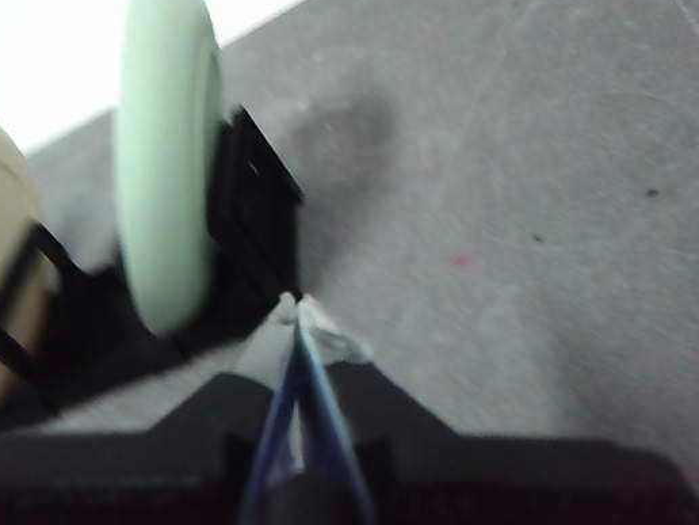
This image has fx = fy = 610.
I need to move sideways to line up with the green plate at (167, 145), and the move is 5.5 cm left.
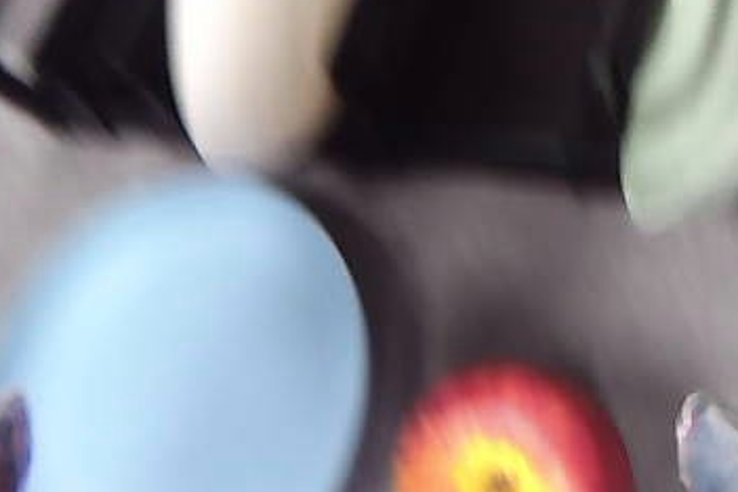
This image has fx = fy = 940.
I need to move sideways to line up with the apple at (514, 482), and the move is 4.3 cm right.
